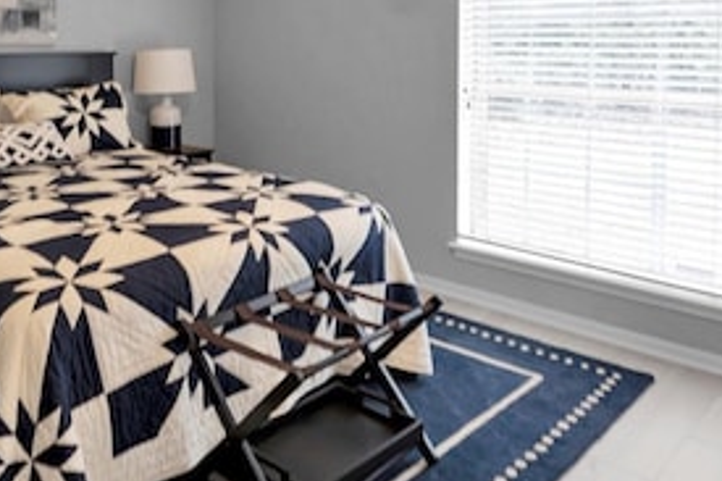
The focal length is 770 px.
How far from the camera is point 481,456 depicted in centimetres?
260

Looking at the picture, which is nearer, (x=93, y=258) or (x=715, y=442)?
(x=93, y=258)

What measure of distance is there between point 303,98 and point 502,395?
7.29 ft

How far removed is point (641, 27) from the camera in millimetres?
3224

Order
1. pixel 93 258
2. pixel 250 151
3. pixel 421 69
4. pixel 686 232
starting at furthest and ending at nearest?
pixel 250 151 > pixel 421 69 > pixel 686 232 > pixel 93 258

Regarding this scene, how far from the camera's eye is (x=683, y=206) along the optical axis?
3.30m

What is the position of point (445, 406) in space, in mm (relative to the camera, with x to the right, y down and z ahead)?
(283, 566, 2907)

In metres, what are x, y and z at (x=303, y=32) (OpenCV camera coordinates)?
(-0.35, -1.24, 4.41)

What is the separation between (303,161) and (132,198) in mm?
1859

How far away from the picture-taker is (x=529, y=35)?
3565 mm

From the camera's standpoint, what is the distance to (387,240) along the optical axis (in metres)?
3.00

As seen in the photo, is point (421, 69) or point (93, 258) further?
point (421, 69)

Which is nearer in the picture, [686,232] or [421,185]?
[686,232]

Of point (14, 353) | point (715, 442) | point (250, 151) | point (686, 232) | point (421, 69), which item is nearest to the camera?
point (14, 353)

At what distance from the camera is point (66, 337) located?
6.24ft

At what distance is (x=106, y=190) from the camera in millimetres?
2963

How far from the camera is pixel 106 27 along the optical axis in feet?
14.0

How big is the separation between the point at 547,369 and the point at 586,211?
772mm

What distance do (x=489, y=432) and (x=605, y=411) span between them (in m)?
0.48

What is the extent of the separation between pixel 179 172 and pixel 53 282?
1.43 meters

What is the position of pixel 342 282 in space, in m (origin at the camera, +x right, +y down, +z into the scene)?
(-0.08, 0.14, 2.78)

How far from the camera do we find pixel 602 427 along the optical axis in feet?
9.31

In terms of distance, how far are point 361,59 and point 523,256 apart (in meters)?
1.37
